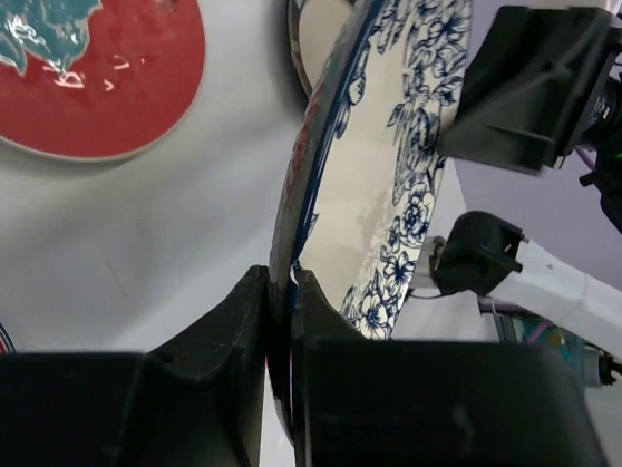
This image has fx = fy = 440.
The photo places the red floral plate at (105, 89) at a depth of 0.29 metres.
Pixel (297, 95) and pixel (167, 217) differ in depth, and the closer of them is pixel (167, 217).
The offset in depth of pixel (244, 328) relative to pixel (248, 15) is -0.33 metres.
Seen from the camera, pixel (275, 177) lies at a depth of 0.44 metres.
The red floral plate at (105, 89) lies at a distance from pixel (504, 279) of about 0.41 metres.
